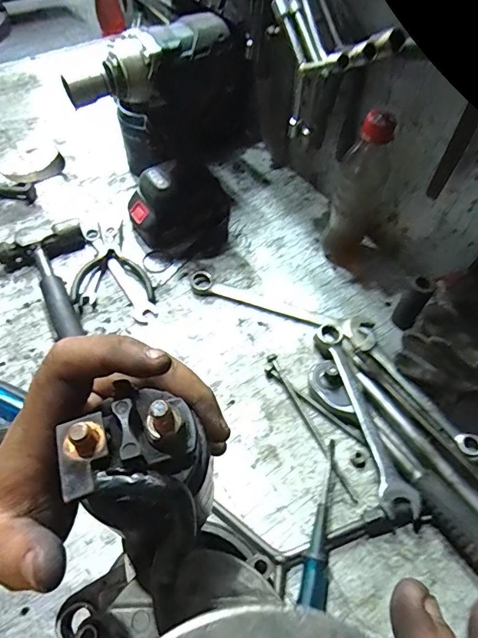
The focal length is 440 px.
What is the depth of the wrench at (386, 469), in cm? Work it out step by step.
Edge pixels: (320, 326), (413, 520)
Real size across the view ≈ 21.3 cm
Size in pixels = sqrt((413 - 320)^2 + (520 - 326)^2) = 215 px
Distance from the camera = focal length * real size / size in pixels = 440 * 21.3 / 215 = 43.6 cm
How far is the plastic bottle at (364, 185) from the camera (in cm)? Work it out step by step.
Edge pixels: (378, 108), (337, 263)
Real size across the view ≈ 18.6 cm
Size in pixels = sqrt((378 - 337)^2 + (263 - 108)^2) = 160 px
Distance from the camera = focal length * real size / size in pixels = 440 * 18.6 / 160 = 51.2 cm
